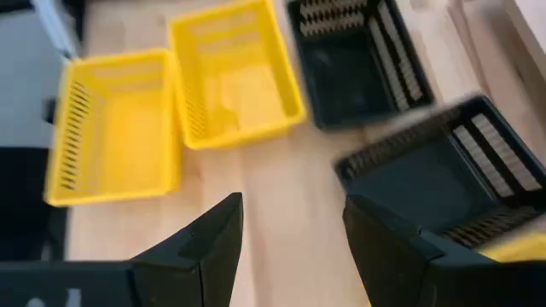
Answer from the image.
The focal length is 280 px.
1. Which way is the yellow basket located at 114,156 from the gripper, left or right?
left
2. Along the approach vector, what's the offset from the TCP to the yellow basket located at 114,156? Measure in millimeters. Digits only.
203
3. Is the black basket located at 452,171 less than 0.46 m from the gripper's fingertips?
Yep
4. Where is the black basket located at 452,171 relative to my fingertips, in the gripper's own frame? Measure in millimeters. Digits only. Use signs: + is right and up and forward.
177, -60, 166
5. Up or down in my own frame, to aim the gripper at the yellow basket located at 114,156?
down
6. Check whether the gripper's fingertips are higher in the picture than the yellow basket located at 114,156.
Nope
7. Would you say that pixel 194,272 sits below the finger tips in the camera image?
Yep
